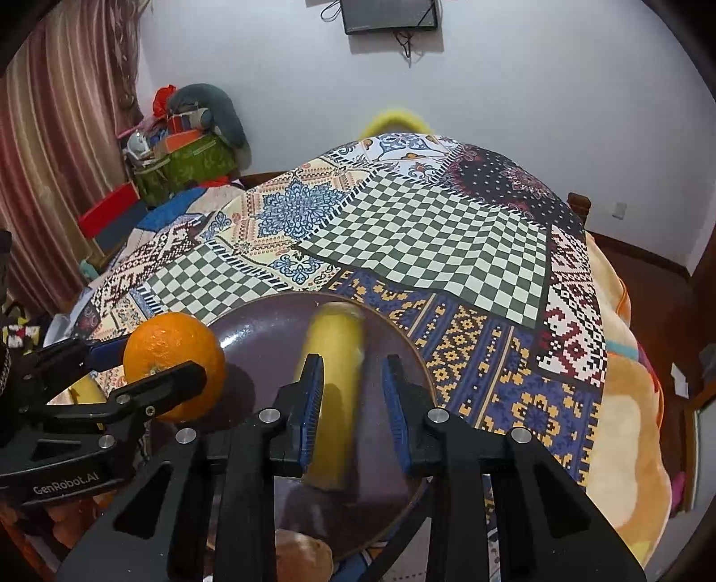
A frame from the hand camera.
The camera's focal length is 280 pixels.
(1) Depth to the surface at (313,145), please. Reply in plain English.
Solution: The distance between the camera and the surface at (313,145) comes out to 1316 mm.
(2) Depth of the surface at (526,214) from the viewer? Reply in plain English.
Solution: From the look of it, the surface at (526,214) is 314 mm from the camera.
(3) 300 mm — is the surface at (334,395) closer than that to the camera?
Solution: yes
(4) Tell me which of the surface at (519,417) and the surface at (404,400) sits nearer to the lens. Reply in plain English.
Solution: In this photo, of the surface at (519,417) and the surface at (404,400), the one closer to the camera is the surface at (404,400).
(5) Depth reading at the surface at (440,453)? Reply in plain English.
Solution: The surface at (440,453) sits 65 mm from the camera.
(6) Can you measure the surface at (313,145) to the surface at (404,400)? Reply in plain English.
Solution: The Euclidean distance from the surface at (313,145) to the surface at (404,400) measures 1505 mm.
(7) Depth reading at the surface at (440,335)? Reply in plain English.
Solution: The surface at (440,335) is at a depth of 198 mm.
